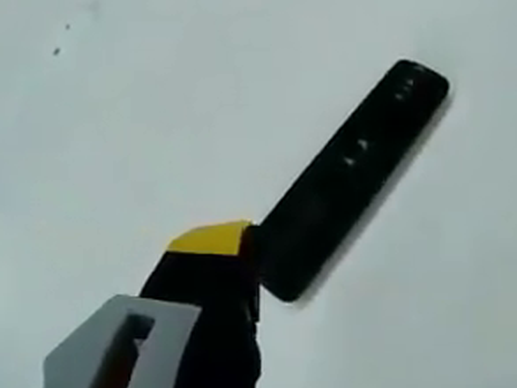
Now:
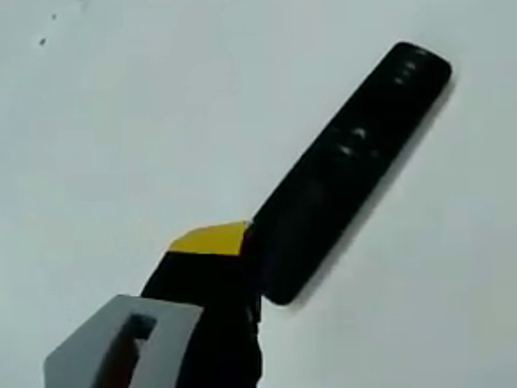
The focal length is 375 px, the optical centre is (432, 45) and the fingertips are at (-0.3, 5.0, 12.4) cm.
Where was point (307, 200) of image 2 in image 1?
[312, 207]
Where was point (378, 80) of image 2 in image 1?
[379, 96]
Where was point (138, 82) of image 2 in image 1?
[148, 93]
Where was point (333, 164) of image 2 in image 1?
[337, 174]
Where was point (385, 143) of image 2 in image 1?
[386, 153]
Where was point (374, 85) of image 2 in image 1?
[376, 101]
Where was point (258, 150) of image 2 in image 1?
[265, 161]
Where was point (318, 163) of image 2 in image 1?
[322, 173]
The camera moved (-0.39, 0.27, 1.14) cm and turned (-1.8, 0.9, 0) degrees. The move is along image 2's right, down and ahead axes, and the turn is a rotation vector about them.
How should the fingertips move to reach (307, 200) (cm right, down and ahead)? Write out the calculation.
Match in image 1: (312, 207)
Lens distortion: too large to triangulate
Depth by eye: about 15.3 cm
Right of the camera: about -5.6 cm
Down from the camera: about 7.0 cm
From the fingertips = (right, down, depth) - fingertips = (-5.6, 7.0, 15.3) - (-0.3, 5.0, 12.4) = (-5.3, 2.0, 2.9) cm
Between the fingers? no
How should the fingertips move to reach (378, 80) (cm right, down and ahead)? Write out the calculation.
Match in image 1: (379, 96)
Lens distortion: small
Corrected for the turn = (379, 96) rotated by (1.8, -0.9, 0) degrees = (373, 84)
Disparity in x = 373 - 378 = -5 px, too small to triangulate
Depth by eye: about 19.8 cm
Right of the camera = (x - centre x) * depth / focal length = (378 - 432) * 19.8 / 375 = -2.9 cm
Down from the camera = (y - centre y) * depth / focal length = (80 - 45) * 19.8 / 375 = 1.8 cm
From the fingertips = (right, down, depth) - fingertips = (-2.9, 1.8, 19.8) - (-0.3, 5.0, 12.4) = (-2.6, -3.2, 7.4) cm
Between the fingers? no
